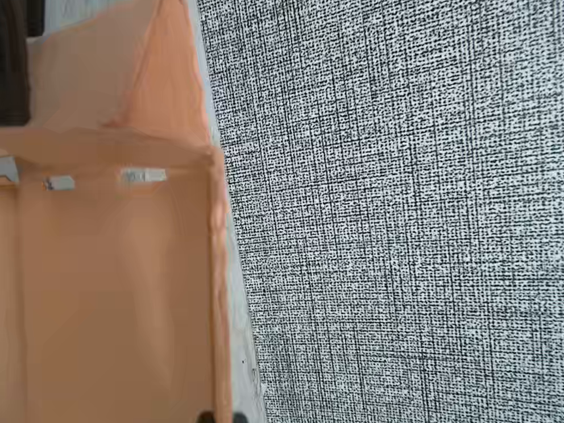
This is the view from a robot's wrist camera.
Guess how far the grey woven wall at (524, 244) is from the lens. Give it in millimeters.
399 millimeters.
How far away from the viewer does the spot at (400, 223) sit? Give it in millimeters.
427 millimeters.
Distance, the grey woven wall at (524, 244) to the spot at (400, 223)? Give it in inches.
4.3 inches.
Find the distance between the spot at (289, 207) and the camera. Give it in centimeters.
45.3 centimeters.
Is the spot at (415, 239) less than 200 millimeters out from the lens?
No.
